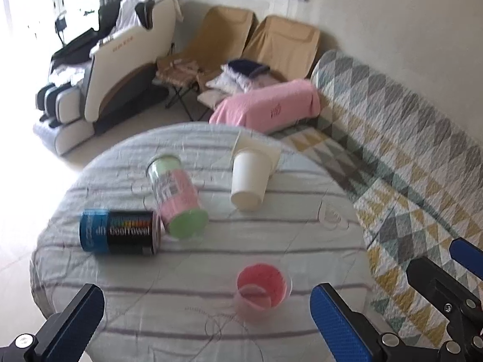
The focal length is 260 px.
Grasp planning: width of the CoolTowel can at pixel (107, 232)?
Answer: 6 centimeters.
